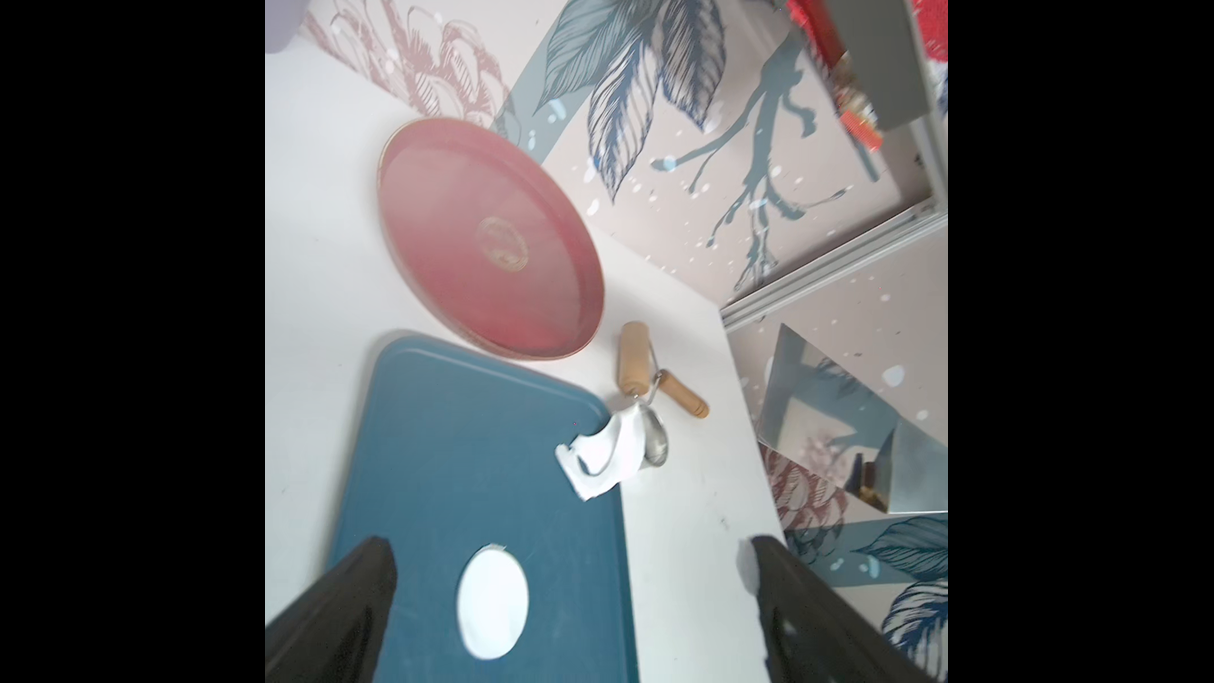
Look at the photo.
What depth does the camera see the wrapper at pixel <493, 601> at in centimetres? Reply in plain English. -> Relative to the camera, the wrapper at pixel <493, 601> sits at a depth of 28.7 cm.
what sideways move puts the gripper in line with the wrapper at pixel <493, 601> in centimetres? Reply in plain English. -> With respect to the gripper tips, the lateral displacement of the wrapper at pixel <493, 601> is 6.0 cm to the left.
